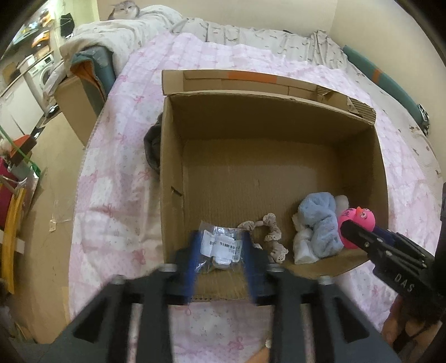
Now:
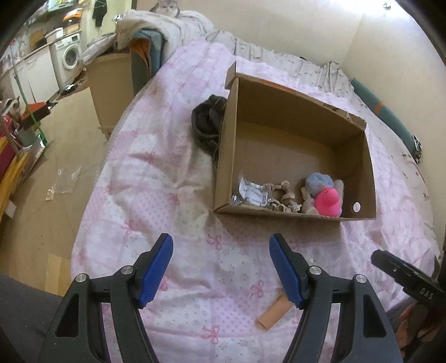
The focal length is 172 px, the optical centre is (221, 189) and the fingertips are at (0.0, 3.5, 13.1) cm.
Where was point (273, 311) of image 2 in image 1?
[256, 359]
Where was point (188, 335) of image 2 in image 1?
out of view
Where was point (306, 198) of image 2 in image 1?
[299, 229]
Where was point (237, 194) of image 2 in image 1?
[197, 256]
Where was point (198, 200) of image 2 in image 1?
[161, 260]
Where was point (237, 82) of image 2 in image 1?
[167, 104]
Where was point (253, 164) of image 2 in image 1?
[223, 198]
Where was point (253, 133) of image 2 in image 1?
[220, 153]
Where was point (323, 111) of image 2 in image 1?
[312, 108]
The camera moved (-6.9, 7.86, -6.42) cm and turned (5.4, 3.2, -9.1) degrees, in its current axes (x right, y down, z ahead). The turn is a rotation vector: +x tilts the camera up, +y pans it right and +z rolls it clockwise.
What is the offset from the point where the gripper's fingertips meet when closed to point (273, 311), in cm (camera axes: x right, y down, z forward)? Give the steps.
Match in image 1: (256, 359)
Lens distortion: too large to triangulate
Estimated depth ≈ 17.8 cm
Right of the camera ≈ 7.0 cm
Down from the camera ≈ 16.1 cm
Offset = (right, down, depth) − fingertips = (7.0, 16.1, 17.8) − (0.0, 3.5, 13.1) = (7.0, 12.6, 4.7) cm
Between the fingers? no
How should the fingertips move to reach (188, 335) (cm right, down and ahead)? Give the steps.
Match in image 1: out of view, so can't triangulate
Estimated depth ≈ 13.7 cm
Right of the camera ≈ -3.7 cm
Down from the camera ≈ 16.1 cm
Offset = (right, down, depth) − fingertips = (-3.7, 16.1, 13.7) − (0.0, 3.5, 13.1) = (-3.7, 12.6, 0.6) cm
Between the fingers? no
